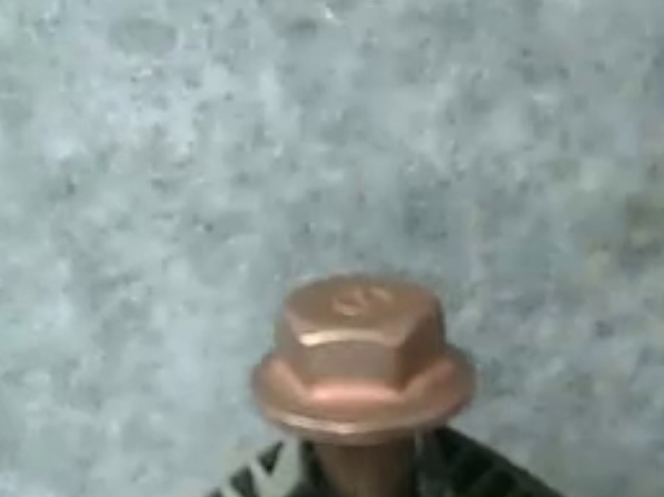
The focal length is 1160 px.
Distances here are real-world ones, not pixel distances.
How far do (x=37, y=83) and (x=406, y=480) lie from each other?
0.209ft

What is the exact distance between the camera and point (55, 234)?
0.459ft

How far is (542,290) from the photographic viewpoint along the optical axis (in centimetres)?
13.8

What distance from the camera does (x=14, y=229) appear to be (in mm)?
140

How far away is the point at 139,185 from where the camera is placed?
0.140 m

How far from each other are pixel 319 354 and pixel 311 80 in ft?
0.144

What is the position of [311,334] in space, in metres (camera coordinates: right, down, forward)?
(-0.002, 0.008, 0.108)

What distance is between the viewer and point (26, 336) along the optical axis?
0.140 m

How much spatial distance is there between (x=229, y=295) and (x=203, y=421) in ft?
0.050

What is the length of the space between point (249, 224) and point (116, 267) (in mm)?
16

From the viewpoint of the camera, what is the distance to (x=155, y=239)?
14.0 centimetres

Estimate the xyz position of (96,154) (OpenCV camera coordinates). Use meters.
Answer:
(-0.027, -0.011, 0.140)

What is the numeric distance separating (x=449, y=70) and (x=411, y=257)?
2.3cm

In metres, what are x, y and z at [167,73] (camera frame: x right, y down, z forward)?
(-0.019, -0.020, 0.141)

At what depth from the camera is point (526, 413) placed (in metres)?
0.138

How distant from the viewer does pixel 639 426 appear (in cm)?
13.7

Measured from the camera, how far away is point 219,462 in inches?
5.44

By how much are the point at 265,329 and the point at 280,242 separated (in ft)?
0.035
